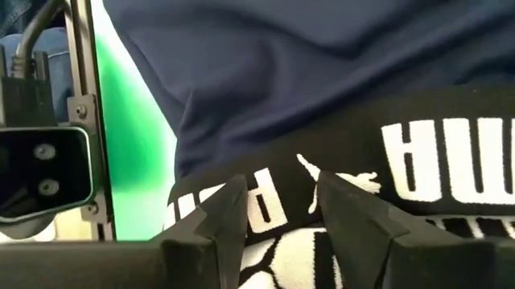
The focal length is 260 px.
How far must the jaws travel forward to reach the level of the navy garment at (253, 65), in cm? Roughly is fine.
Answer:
2 centimetres
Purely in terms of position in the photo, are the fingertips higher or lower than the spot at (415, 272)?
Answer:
Higher
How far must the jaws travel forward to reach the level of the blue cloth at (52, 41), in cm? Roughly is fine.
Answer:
7 centimetres
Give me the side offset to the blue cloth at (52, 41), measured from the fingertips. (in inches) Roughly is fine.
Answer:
5 inches left
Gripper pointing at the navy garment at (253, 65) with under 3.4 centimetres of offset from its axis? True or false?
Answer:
False
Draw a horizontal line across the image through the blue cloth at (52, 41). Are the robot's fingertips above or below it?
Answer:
Below
